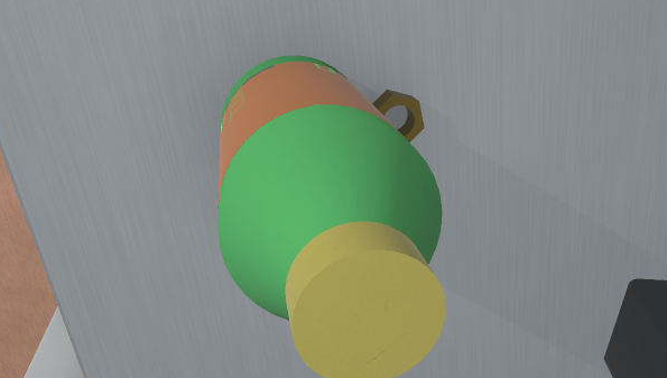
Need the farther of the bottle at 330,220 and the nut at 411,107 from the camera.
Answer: The nut.
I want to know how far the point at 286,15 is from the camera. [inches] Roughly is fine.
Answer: 9 inches.
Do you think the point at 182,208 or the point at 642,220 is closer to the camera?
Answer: The point at 182,208.
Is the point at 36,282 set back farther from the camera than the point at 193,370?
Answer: Yes.
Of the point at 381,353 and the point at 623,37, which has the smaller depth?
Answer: The point at 381,353.
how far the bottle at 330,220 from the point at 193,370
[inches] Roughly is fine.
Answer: 7 inches.
